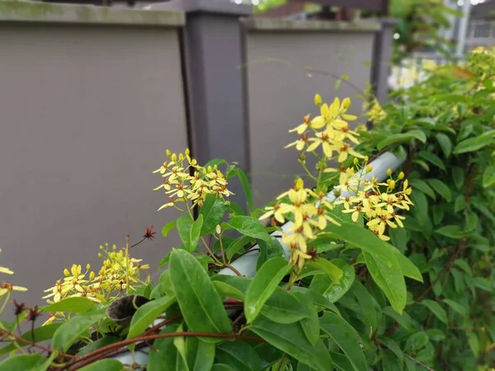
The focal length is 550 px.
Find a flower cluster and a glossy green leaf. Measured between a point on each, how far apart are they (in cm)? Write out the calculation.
Flower cluster: at (99, 281), depth ~ 70.5 cm
Glossy green leaf: at (197, 295), depth ~ 57.2 cm
Gap in the image plane ~ 13.7 cm
Depth gap = 70.5 - 57.2 = 13.3 cm
Distance = sqrt(gap in the image plane**2 + depth gap**2) = sqrt(13.7**2 + 13.3**2) = 19.1 cm
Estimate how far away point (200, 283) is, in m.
0.58
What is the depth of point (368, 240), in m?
0.58
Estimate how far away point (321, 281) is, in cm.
67.8
